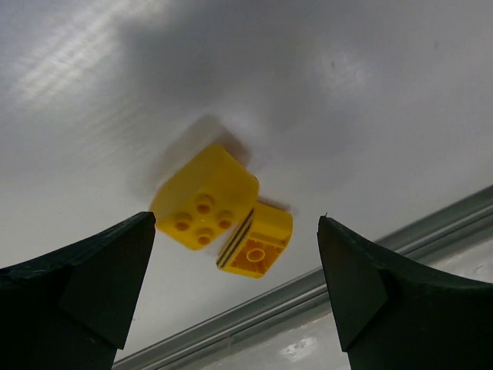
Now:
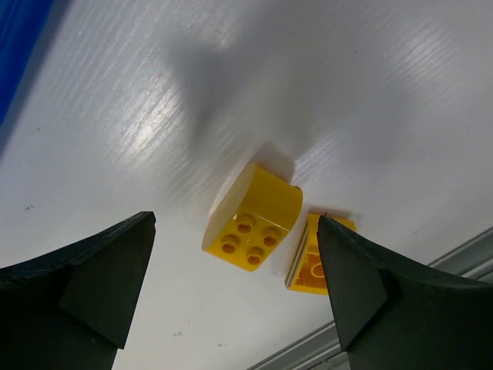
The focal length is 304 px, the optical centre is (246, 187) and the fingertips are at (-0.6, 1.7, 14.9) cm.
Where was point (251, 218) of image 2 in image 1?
[211, 200]
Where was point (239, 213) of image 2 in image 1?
[201, 193]
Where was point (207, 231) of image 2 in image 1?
[155, 204]
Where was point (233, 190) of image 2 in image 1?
[191, 169]
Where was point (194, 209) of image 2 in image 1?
[140, 180]
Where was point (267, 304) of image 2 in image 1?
[193, 281]
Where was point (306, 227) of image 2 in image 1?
[250, 214]
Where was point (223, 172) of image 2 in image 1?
[182, 148]
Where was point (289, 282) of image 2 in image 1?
[222, 263]
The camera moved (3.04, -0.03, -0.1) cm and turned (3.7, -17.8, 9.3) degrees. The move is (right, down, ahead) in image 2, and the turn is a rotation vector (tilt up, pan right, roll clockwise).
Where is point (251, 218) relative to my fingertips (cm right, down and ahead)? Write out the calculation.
Match in image 1: (211, 200)
Lens distortion: small
Without the rotation = (211, 200) rotated by (-3.7, 17.8, -9.3) degrees = (310, 218)
Parallax in x = 310 - 251 = 59 px
Pixels from centre = 310 - 246 = 64 px
Depth = (focal length × move right - pixels from centre × move ahead) / parallax = (304 × 3.04 - 64 × (-0.1)) / 59 = (924.16 - (-6.4)) / 59 = 930.56 / 59 = 15.8 cm
Right of the camera = (x - centre x) × depth / focal length = (251 - 246) × 15.8 / 304 = 0.3 cm
Down from the camera = (y - centre y) × depth / focal length = (218 - 187) × 15.8 / 304 = 1.6 cm
From the fingertips = (right, down, depth) - fingertips = (0.3, 1.6, 15.8) - (-0.6, 1.7, 14.9) = (0.9, -0.1, 0.9) cm
Is that point where the fingertips would close? maybe
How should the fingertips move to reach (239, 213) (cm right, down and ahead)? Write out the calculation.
Match in image 1: (201, 193)
Lens distortion: small
Without the rotation = (201, 193) rotated by (-3.7, 17.8, -9.3) degrees = (299, 212)
Parallax in x = 299 - 239 = 60 px
Pixels from centre = 299 - 246 = 53 px
Depth = (focal length × move right - pixels from centre × move ahead) / parallax = (304 × 3.04 - 53 × (-0.1)) / 60 = (924.16 - (-5.3)) / 60 = 929.46 / 60 = 15.5 cm
Right of the camera = (x - centre x) × depth / focal length = (239 - 246) × 15.5 / 304 = -0.4 cm
Down from the camera = (y - centre y) × depth / focal length = (213 - 187) × 15.5 / 304 = 1.3 cm
From the fingertips = (right, down, depth) - fingertips = (-0.4, 1.3, 15.5) - (-0.6, 1.7, 14.9) = (0.2, -0.4, 0.6) cm
Is that point where the fingertips would close? maybe
